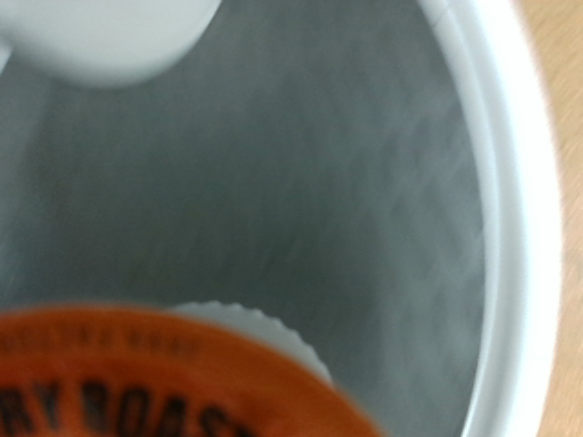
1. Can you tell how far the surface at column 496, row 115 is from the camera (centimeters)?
15.3
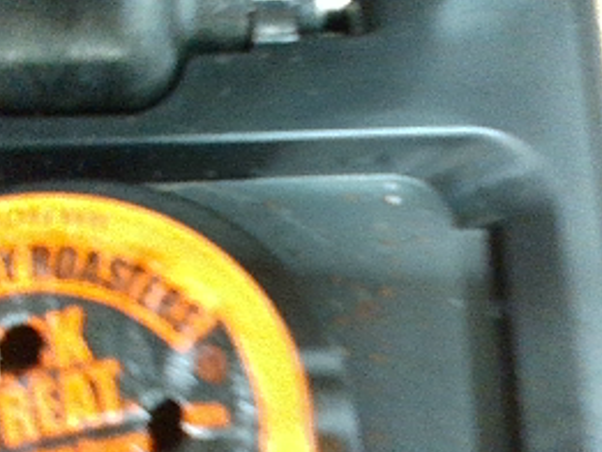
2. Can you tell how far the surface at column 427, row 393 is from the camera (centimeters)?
7.9
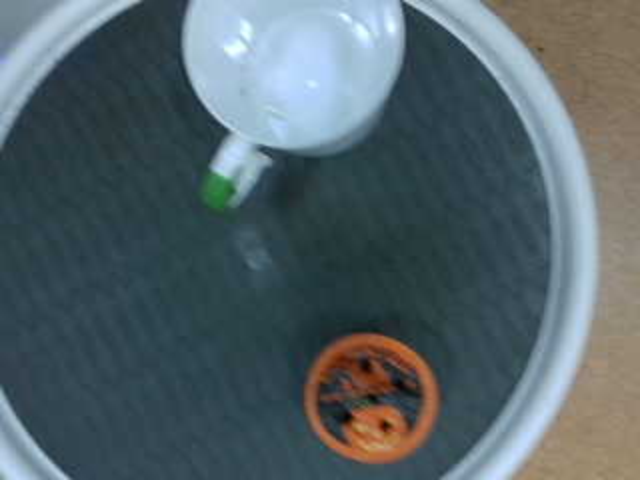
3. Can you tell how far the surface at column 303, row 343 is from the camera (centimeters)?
28.7
